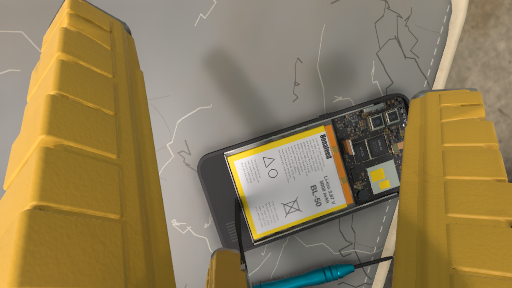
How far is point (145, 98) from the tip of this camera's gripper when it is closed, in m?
0.058

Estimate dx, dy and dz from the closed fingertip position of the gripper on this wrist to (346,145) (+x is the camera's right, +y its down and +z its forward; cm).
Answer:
(6.5, 0.0, 10.7)

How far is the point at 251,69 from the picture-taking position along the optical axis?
0.790 feet

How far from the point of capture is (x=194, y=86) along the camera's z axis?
0.237 metres

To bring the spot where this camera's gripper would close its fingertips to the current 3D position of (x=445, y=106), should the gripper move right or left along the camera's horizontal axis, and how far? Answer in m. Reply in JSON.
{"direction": "right", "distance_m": 0.061}

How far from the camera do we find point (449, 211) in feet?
0.245

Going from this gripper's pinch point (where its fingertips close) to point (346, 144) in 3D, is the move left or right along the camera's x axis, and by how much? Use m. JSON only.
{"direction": "right", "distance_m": 0.065}

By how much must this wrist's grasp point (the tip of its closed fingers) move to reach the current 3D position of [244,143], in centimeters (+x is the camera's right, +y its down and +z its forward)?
(-0.8, -0.2, 10.1)

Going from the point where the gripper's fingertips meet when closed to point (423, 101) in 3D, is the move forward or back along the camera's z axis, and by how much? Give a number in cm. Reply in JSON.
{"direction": "back", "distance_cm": 2.1}

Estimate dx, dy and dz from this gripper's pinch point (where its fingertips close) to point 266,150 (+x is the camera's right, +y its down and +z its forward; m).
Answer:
(0.007, 0.003, 0.103)

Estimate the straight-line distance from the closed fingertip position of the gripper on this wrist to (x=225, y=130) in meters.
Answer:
0.109

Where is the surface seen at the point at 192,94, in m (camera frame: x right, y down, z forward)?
(-0.045, -0.035, 0.237)

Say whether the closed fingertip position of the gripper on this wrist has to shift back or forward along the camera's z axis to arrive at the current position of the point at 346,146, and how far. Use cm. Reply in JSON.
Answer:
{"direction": "forward", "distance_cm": 10.7}

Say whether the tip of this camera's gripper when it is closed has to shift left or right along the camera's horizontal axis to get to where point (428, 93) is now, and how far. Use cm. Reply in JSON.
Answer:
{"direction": "right", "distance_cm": 6.0}

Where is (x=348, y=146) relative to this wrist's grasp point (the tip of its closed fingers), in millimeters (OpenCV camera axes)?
(66, 0, 103)

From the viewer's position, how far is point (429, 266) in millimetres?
66

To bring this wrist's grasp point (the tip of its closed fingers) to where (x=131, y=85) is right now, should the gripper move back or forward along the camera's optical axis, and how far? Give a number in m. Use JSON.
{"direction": "back", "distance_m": 0.050}
